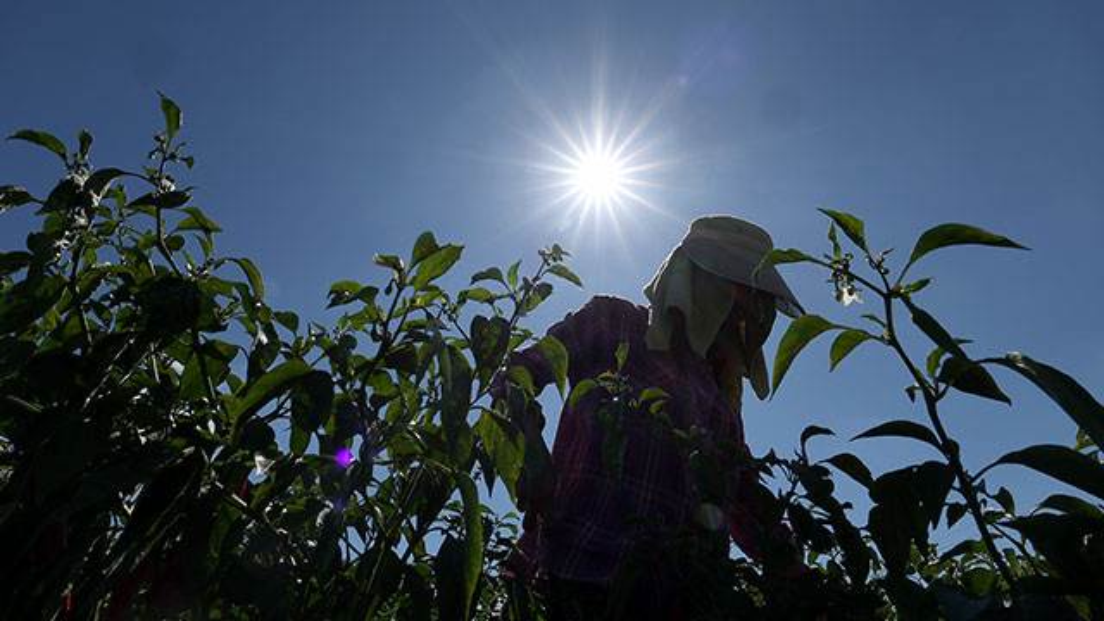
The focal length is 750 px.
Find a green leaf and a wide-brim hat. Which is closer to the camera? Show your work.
Green leaf: at (956, 238), depth ≈ 64.4 cm
Wide-brim hat: at (739, 256), depth ≈ 150.0 cm
Depths: 64.4 < 150.0
Answer: green leaf
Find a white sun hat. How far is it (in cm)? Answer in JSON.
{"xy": [713, 288], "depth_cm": 147.8}
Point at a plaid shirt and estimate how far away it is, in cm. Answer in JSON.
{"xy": [646, 451], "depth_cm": 126.6}
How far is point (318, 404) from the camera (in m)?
0.697
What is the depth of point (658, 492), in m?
1.242
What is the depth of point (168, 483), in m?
0.712
